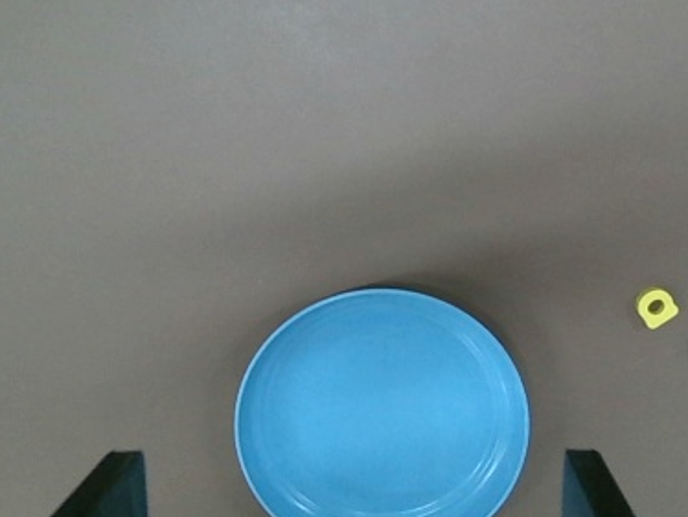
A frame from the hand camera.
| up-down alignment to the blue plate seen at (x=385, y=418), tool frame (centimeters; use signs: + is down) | 12.0 |
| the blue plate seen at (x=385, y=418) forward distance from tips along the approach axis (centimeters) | 32.2 |
